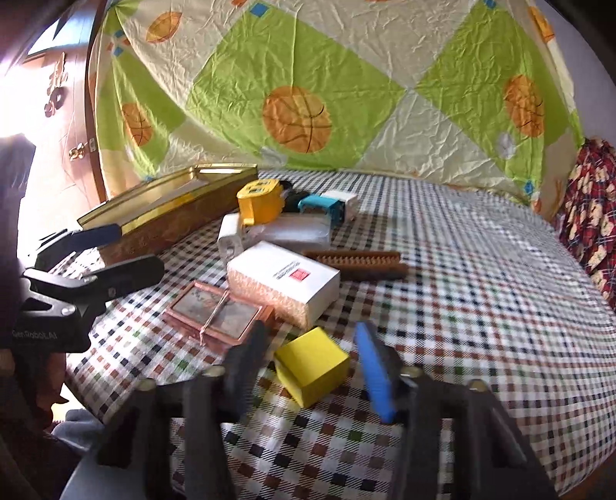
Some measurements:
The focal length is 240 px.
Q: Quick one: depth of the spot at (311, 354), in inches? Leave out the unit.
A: 4.0
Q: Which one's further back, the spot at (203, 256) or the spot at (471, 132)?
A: spot at (471, 132)
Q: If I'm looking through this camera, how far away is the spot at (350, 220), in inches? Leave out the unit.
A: 11.5
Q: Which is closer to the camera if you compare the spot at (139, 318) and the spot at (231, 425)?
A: spot at (231, 425)
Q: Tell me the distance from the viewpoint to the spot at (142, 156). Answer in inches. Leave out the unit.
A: 21.0
